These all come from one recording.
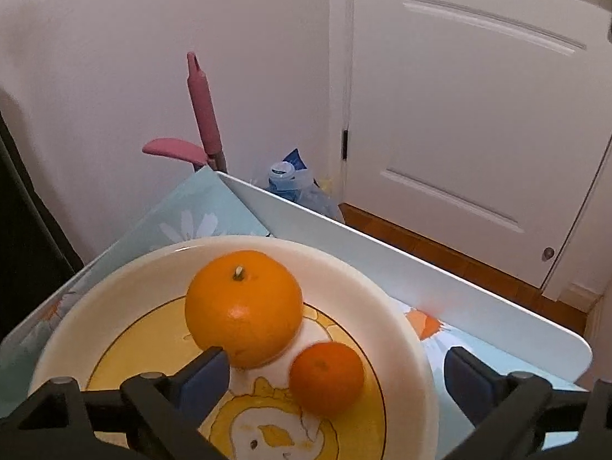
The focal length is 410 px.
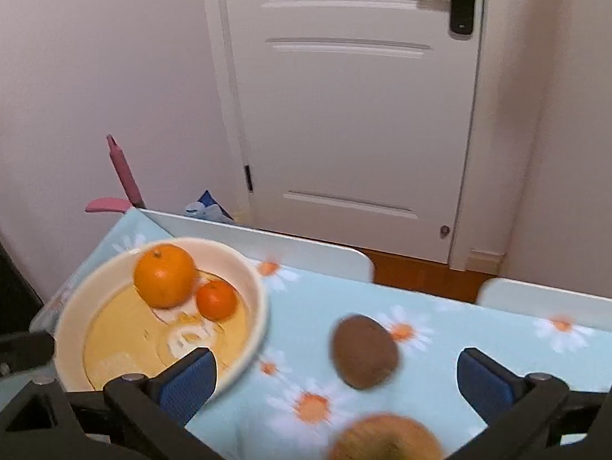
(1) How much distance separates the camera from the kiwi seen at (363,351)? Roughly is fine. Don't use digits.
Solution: twelve inches
